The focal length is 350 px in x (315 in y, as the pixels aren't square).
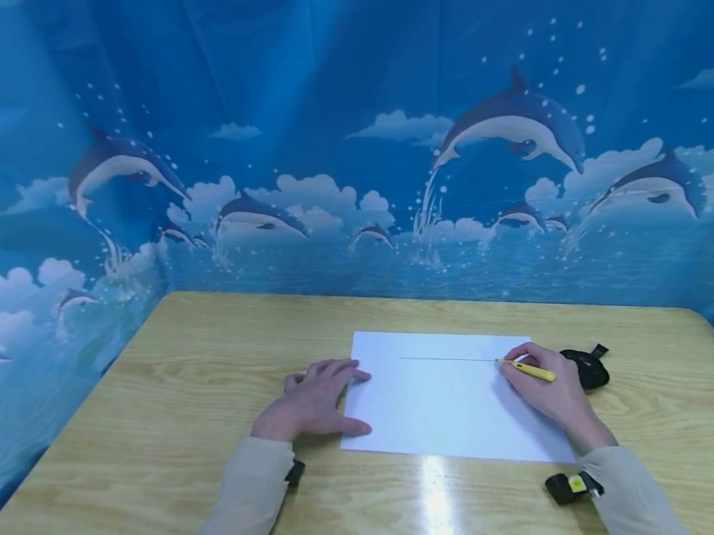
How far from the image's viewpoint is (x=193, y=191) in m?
0.569

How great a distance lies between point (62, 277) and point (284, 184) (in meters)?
0.345

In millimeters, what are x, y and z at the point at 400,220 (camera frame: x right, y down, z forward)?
(68, -83, 556)

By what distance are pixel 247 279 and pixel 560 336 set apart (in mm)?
568

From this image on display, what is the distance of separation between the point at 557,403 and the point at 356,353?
29.1 cm

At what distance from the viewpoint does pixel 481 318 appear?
2.056 ft

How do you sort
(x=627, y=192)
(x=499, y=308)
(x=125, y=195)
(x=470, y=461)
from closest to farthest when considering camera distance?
(x=470, y=461) → (x=627, y=192) → (x=125, y=195) → (x=499, y=308)

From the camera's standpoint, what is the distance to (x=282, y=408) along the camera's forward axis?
1.364ft

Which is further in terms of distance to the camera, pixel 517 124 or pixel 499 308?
pixel 499 308

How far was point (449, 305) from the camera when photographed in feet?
2.155

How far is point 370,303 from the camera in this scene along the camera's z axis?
672 millimetres

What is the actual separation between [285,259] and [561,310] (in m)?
0.504

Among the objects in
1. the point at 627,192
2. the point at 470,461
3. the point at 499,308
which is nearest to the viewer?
the point at 470,461

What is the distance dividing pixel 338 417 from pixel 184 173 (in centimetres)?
45.9

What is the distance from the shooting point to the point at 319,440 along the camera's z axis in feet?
1.562

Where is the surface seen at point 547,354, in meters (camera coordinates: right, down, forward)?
(0.248, 0.126, 0.456)

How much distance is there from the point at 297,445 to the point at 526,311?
0.454 meters

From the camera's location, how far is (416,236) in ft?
1.858

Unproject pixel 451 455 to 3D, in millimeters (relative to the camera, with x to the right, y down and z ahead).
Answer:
(121, 267, 451)

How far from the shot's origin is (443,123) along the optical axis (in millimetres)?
449

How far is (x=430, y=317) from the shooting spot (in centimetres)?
63.5

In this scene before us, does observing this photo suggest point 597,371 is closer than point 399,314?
Yes

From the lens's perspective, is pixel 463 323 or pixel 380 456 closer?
pixel 380 456
